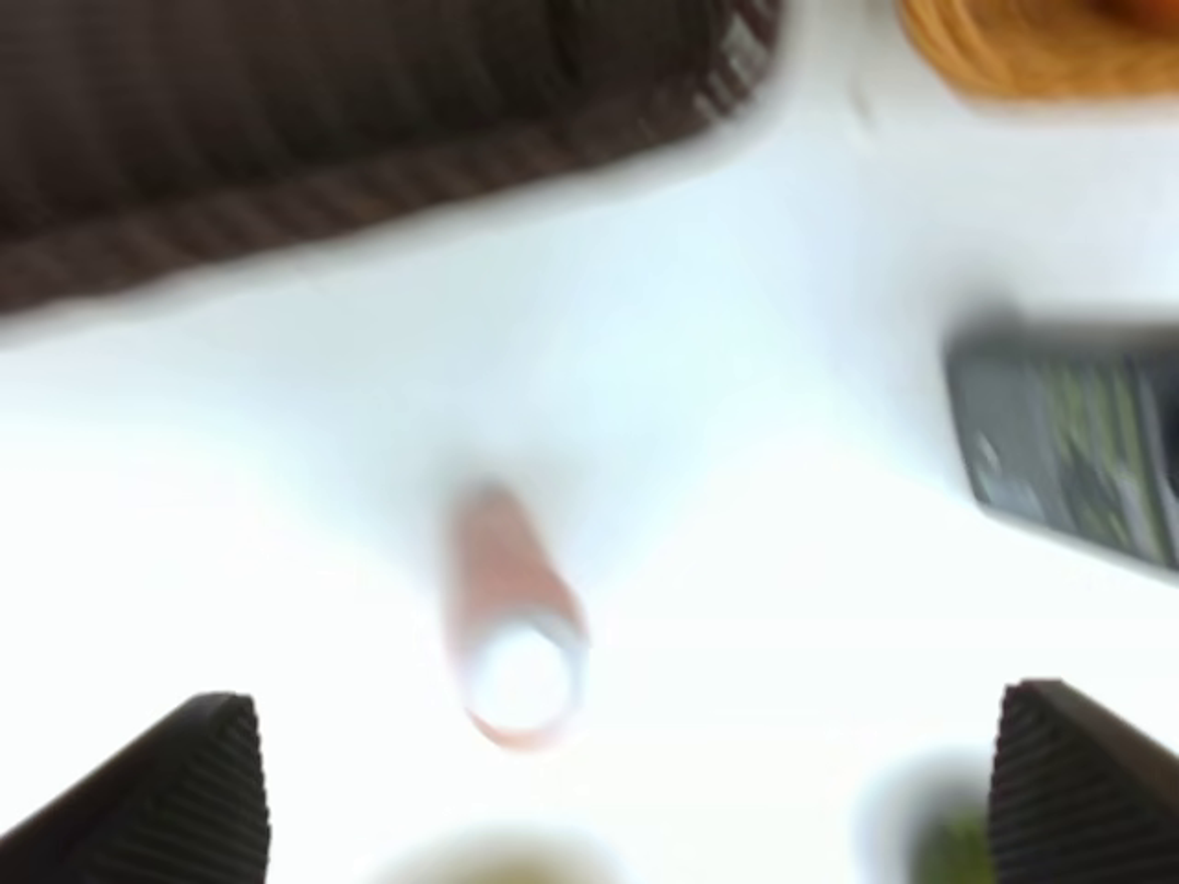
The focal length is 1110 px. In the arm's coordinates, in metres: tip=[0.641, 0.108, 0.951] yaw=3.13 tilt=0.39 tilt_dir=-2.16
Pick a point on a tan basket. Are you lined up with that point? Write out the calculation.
Tan basket: at (1128, 59)
Where the gripper would land: (449, 498)
Gap right in the image ~ 0.164 m
Gap up in the image ~ 0.114 m
Image right, in the arm's axes = (cos(yaw), sin(yaw)) = (cos(3.13), sin(3.13)) = (-1.000, 0.012)
Image up, in the arm's axes = (-sin(yaw), cos(yaw)) = (-0.012, -1.000)
Move = gap right * image right + gap up * image up = 0.164 * (-1.000, 0.012) + 0.114 * (-0.012, -1.000) = (-0.165, -0.112) m
New position = tip + move = (0.641, 0.108) + (-0.165, -0.112) = (0.476, -0.004) m
Length of the move = sqrt((-0.165)**2 + (-0.112)**2) = 0.199 m
Lined up (within 0.02 m)? 0.199 >= 0.02, so no
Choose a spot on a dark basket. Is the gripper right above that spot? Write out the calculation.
Dark basket: at (181, 133)
Where the gripper would land: (449, 498)
Gap right in the image ~ -0.068 m
Gap up in the image ~ 0.101 m
Image right, in the arm's axes = (cos(yaw), sin(yaw)) = (cos(3.13), sin(3.13)) = (-1.000, 0.012)
Image up, in the arm's axes = (-sin(yaw), cos(yaw)) = (-0.012, -1.000)
Move = gap right * image right + gap up * image up = -0.068 * (-1.000, 0.012) + 0.101 * (-0.012, -1.000) = (0.067, -0.102) m
New position = tip + move = (0.641, 0.108) + (0.067, -0.102) = (0.708, 0.006) m
Length of the move = sqrt(0.067**2 + (-0.102)**2) = 0.122 m
Lined up (within 0.02 m)? 0.122 >= 0.02, so no
